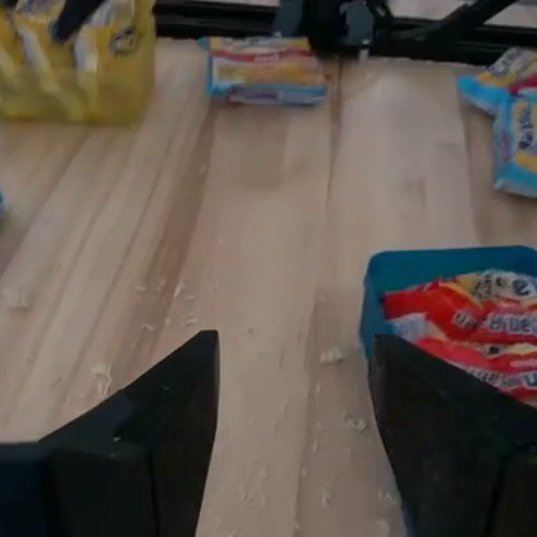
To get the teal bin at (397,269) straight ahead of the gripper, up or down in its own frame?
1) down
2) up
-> 1) down
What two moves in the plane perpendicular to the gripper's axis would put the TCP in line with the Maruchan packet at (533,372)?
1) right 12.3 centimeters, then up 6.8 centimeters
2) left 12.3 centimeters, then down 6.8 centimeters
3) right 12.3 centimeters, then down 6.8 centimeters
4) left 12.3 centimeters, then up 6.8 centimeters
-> 3) right 12.3 centimeters, then down 6.8 centimeters
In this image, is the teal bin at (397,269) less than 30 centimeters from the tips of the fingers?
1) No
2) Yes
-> 2) Yes
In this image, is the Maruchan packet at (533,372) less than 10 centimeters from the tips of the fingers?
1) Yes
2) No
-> 2) No
